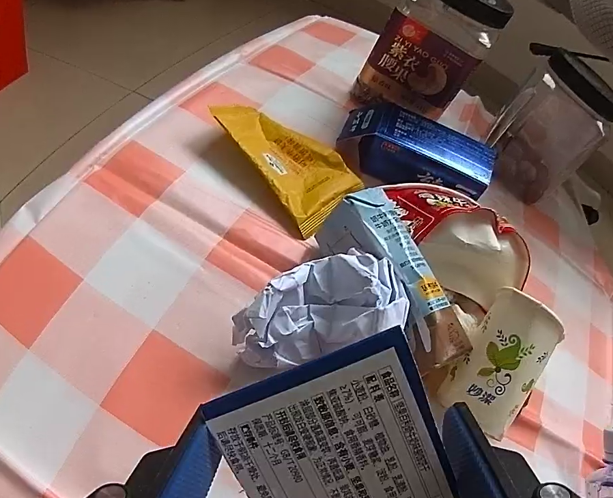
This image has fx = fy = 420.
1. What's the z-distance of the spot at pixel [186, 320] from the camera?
241 millimeters
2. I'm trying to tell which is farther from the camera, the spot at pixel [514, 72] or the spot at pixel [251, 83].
the spot at pixel [514, 72]
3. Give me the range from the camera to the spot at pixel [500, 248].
256 millimeters
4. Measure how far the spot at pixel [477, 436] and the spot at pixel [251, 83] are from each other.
378 millimeters
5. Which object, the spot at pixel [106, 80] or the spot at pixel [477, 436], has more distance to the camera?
the spot at pixel [106, 80]
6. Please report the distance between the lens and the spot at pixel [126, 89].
733 millimeters
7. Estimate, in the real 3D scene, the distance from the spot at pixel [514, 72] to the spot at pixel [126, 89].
1060 millimeters
